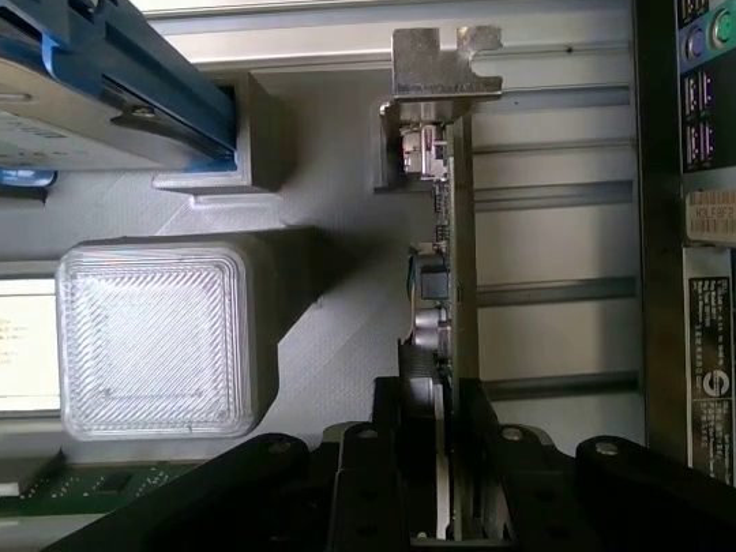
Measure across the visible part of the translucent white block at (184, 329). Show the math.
Actual span ≈ 2.7 cm
Endpoints: (180, 238), (189, 437)
Span in pixels = sqrt((189 - 180)^2 + (437 - 238)^2) = 199 px
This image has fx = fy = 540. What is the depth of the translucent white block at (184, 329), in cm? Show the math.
Depth = focal length * actual span / span in pixels = 540 * 2.7 / 199 = 7.3 cm
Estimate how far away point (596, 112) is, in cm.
21.8
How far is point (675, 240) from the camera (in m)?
0.201
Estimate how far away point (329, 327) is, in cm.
21.2
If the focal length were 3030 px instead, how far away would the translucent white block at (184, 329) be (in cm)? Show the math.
Depth = focal length * actual span / span in pixels = 3030 * 2.7 / 199 = 41.1 cm
